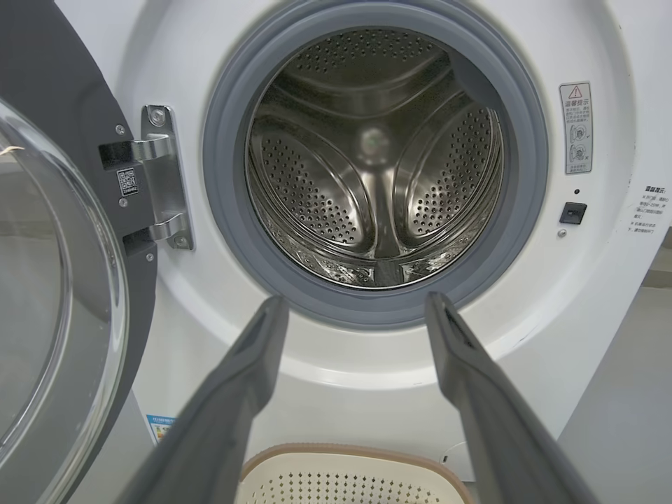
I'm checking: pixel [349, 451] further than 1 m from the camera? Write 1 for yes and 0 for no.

0

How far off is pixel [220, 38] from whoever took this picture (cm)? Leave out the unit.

27

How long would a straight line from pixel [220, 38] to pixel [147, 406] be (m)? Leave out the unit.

0.44

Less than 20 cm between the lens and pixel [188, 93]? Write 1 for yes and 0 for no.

0

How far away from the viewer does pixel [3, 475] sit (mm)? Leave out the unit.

214

